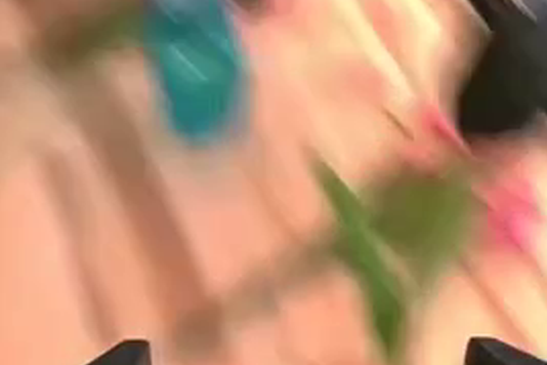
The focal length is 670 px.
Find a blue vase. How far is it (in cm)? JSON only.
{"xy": [193, 48], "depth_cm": 44.5}
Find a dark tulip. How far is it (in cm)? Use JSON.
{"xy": [513, 76], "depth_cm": 56.0}
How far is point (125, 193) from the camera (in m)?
0.52
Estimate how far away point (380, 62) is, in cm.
58.0
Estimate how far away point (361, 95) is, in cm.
56.4
